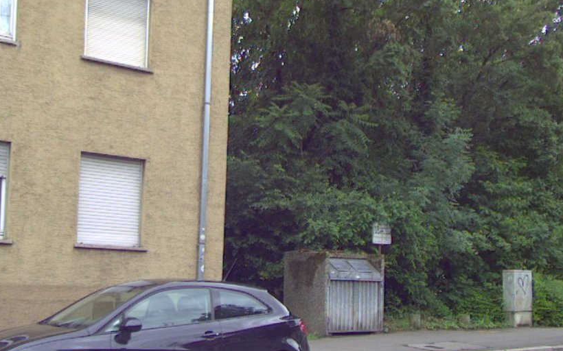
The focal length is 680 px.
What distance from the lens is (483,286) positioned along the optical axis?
59.4 feet

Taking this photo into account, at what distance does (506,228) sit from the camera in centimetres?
1840

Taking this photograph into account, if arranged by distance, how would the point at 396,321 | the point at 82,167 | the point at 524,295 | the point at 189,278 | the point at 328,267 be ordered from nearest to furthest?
the point at 82,167 < the point at 189,278 < the point at 328,267 < the point at 396,321 < the point at 524,295

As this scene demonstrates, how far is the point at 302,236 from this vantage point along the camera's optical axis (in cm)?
1478

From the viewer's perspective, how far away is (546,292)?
1843cm

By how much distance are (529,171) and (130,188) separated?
13962mm

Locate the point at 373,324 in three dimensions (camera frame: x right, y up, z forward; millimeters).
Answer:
(1929, -3087, 14835)

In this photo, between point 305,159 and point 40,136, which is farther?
point 305,159

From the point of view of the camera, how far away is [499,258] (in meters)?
18.5

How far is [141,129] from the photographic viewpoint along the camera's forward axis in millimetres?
11101

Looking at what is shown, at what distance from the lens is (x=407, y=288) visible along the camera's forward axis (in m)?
17.3

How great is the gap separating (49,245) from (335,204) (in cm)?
723

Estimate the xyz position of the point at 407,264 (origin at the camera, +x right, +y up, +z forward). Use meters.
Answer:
(2.95, -2.09, 16.83)

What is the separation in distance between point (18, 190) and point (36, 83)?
5.19ft

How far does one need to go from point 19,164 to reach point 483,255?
13.5m

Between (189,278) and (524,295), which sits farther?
(524,295)

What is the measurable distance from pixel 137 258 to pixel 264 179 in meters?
5.52

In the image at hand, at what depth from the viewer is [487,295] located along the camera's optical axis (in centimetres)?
1810

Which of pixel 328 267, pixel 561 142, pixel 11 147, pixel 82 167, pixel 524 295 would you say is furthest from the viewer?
pixel 561 142

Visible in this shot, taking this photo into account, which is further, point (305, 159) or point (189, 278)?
point (305, 159)

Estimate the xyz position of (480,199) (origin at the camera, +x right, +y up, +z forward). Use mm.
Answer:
(5166, -677, 19146)

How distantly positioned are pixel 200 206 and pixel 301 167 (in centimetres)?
649

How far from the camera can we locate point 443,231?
17.5 metres
